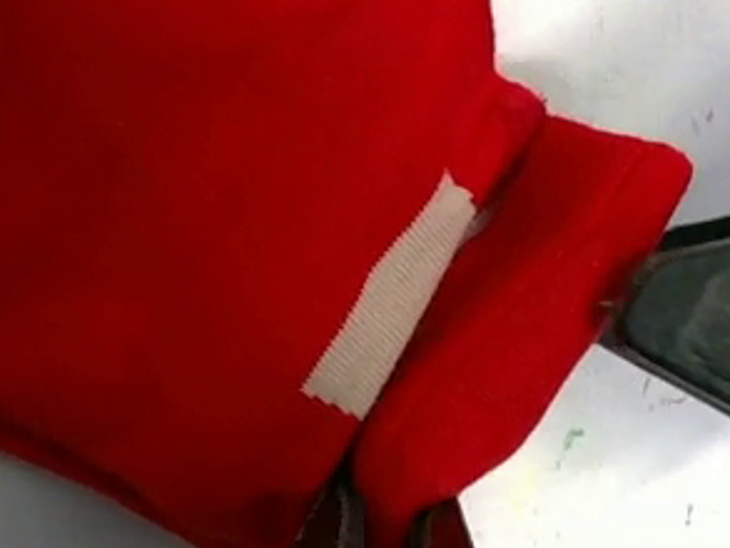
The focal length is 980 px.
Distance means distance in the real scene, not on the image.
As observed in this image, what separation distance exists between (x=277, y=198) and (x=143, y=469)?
1.57 inches

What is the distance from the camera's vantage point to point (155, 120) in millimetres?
122

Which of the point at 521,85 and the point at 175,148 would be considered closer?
the point at 175,148

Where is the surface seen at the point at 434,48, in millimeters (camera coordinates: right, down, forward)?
(11, -33, 147)

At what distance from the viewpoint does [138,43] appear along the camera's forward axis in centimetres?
11.8

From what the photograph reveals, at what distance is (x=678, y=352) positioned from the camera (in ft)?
0.408

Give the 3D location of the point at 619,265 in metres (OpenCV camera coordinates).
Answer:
(0.039, -0.001, 0.148)

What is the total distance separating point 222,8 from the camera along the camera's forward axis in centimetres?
12.5

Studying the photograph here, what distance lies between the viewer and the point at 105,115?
11.8 centimetres

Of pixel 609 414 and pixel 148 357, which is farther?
pixel 609 414

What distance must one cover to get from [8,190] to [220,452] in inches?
1.72

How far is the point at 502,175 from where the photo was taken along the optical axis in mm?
155

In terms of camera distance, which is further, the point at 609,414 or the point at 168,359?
the point at 609,414

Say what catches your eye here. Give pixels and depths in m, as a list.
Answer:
- sock (23, 83): 0.111 m

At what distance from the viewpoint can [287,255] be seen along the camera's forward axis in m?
0.135

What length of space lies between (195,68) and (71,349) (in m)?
0.037

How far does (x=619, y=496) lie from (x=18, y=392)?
14.9cm

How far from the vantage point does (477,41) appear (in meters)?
0.152
